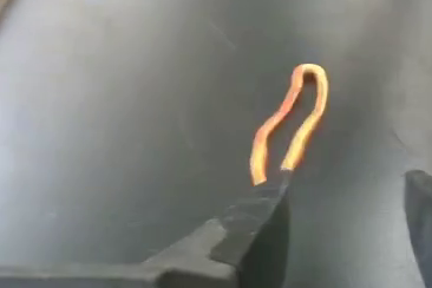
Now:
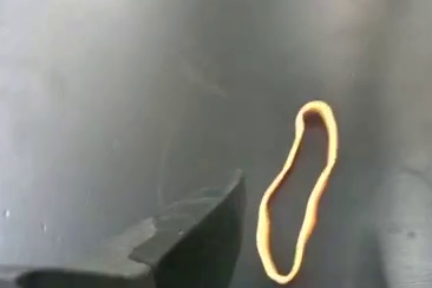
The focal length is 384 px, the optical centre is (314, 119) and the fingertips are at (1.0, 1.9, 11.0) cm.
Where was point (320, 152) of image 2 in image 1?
[311, 103]
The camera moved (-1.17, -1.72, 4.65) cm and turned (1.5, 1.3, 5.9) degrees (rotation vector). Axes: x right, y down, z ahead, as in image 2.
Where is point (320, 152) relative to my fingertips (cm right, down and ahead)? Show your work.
Match in image 1: (311, 103)
Lens distortion: small
Corrected for the turn = (311, 103) rotated by (-1.5, -1.3, -5.9) degrees = (301, 114)
Parallax in y = 114 − 152 = -38 px
Pixels from centre = 114 − 119 = -5 px
Depth = (focal length × move down − pixels from centre × move ahead) ÷ parallax = (384 × (-1.72) − (-5) × 4.65) ÷ (-38) = (-660.48 − (-23.25)) ÷ (-38) = -637.23 ÷ (-38) = 16.8 cm
Right of the camera = (x − centre x) × depth ÷ focal length = (320 − 314) × 16.8 ÷ 384 = 0.3 cm
Down from the camera = (y − centre y) × depth ÷ focal length = (152 − 119) × 16.8 ÷ 384 = 1.4 cm
Offset = (right, down, depth) − fingertips = (0.3, 1.4, 16.8) − (1.0, 1.9, 11.0) = (-0.7, -0.5, 5.8) cm
Would closing now pinch that exact spot? no
